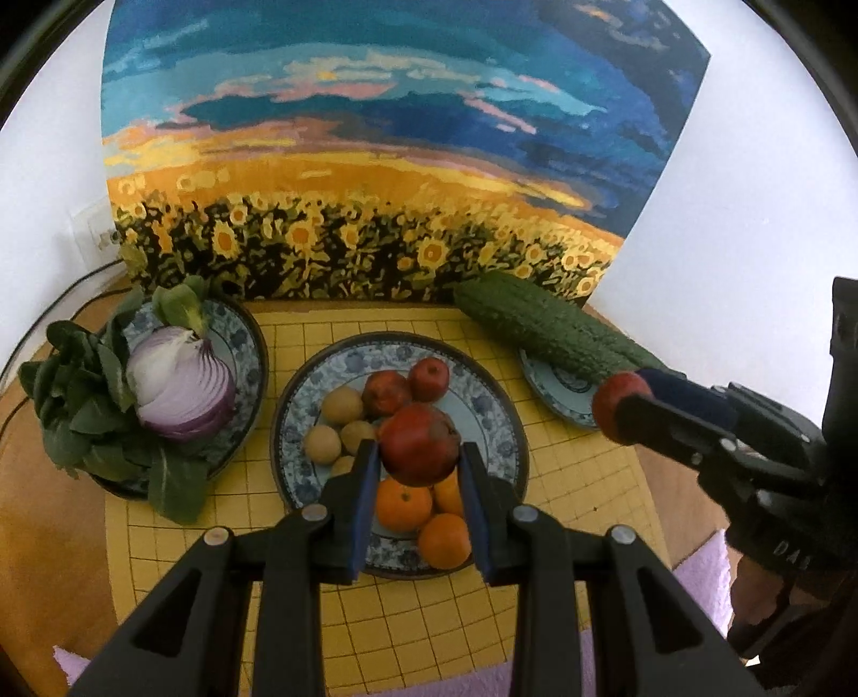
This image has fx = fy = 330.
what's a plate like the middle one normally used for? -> holding or serving food
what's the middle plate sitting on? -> a yellow mat with a grid pattern
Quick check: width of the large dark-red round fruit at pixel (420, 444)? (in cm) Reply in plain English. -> To grasp the large dark-red round fruit at pixel (420, 444), the gripper must open about 2.9 cm.
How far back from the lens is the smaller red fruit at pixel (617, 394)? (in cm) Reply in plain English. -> The z-distance from the camera to the smaller red fruit at pixel (617, 394) is 11.6 cm.
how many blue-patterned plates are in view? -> There are three blue-patterned plates.
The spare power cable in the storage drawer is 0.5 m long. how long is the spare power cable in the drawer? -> 0.5 m
